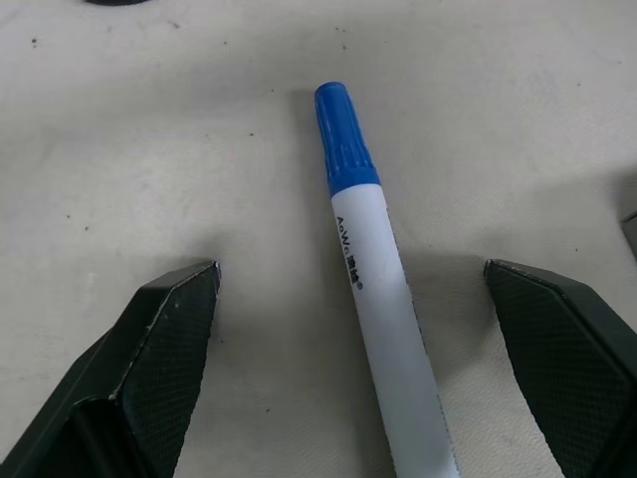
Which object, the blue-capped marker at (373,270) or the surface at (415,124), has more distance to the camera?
surface at (415,124)
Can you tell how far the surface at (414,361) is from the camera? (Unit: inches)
3.4
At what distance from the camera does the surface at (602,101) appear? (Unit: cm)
12.2
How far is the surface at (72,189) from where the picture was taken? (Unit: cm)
11.1
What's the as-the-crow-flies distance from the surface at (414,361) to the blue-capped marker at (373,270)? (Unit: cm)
2.2
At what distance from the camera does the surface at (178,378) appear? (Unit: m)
0.074
